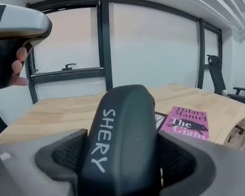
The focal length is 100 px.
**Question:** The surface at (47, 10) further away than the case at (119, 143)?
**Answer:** Yes

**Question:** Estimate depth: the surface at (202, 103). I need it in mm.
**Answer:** 510

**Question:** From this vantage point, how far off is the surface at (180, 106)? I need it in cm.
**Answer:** 51.3

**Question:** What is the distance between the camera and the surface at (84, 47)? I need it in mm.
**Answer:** 947

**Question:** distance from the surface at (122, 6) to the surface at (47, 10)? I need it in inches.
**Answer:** 35.2

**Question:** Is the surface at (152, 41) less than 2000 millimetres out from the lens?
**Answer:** Yes

